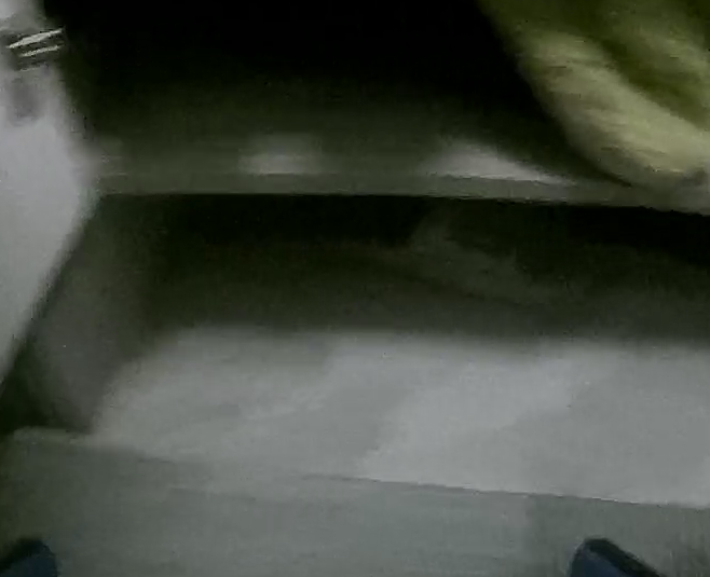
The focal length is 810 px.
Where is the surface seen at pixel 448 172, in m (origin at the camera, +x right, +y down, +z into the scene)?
(0.054, -0.068, 0.464)

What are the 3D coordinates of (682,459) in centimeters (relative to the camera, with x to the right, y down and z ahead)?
(24.0, 12.0, 54.4)

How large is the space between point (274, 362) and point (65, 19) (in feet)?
0.987

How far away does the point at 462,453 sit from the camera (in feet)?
1.818

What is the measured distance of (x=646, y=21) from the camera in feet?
1.302

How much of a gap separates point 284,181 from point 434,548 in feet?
0.828

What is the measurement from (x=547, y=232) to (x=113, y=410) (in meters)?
0.375

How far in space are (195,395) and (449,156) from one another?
0.267 metres

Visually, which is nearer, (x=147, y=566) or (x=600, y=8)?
(x=600, y=8)

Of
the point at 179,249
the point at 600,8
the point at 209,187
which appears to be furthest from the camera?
the point at 179,249

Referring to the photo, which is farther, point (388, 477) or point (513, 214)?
point (513, 214)

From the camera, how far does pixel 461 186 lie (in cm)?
46.7

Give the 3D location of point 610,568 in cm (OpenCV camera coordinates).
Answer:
(4.2, 4.4, 12.0)

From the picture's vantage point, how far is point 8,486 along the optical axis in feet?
1.763

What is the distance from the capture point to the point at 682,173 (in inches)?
16.99

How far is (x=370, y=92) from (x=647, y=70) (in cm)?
18.3

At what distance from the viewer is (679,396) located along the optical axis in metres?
0.582

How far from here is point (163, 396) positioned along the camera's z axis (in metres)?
0.594

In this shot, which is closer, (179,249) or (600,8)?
(600,8)

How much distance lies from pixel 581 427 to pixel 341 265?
0.244 meters

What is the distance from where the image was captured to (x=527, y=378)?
1.964 feet

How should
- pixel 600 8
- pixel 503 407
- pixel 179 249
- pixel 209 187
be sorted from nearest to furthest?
pixel 600 8 < pixel 209 187 < pixel 503 407 < pixel 179 249

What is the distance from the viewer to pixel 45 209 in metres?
0.441
